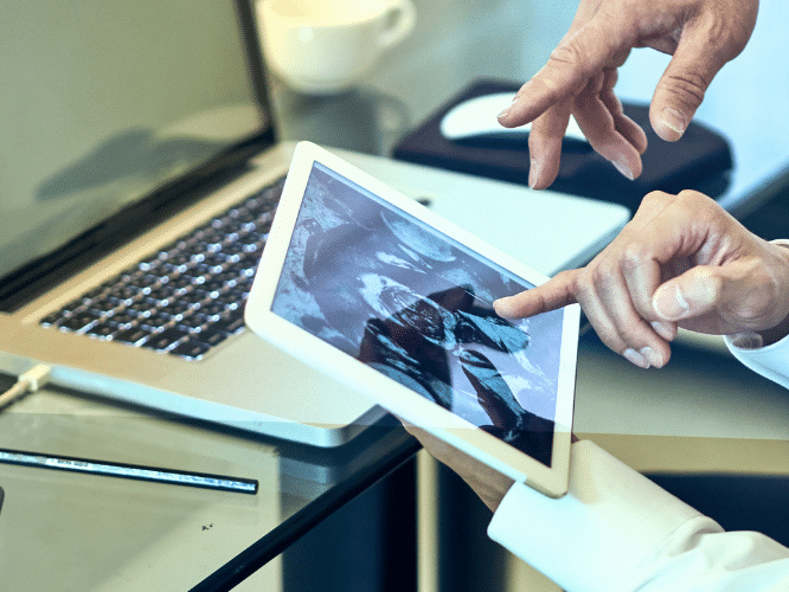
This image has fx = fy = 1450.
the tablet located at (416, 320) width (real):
12.1 cm
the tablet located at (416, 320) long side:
19.3 cm
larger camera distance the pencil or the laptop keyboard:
the laptop keyboard
